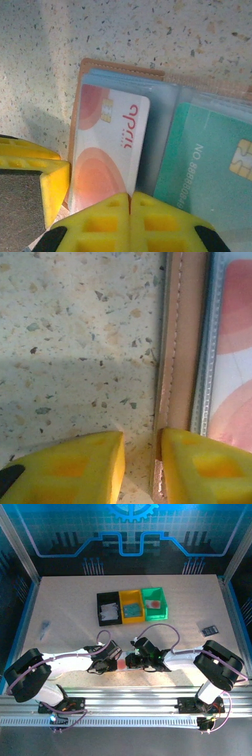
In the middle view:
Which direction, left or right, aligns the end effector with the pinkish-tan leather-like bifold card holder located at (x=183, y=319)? Right
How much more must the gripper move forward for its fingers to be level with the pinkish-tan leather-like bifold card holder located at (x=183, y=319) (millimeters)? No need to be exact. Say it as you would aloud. Eight millimetres
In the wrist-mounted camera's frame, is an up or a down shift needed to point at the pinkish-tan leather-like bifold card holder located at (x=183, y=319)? Up
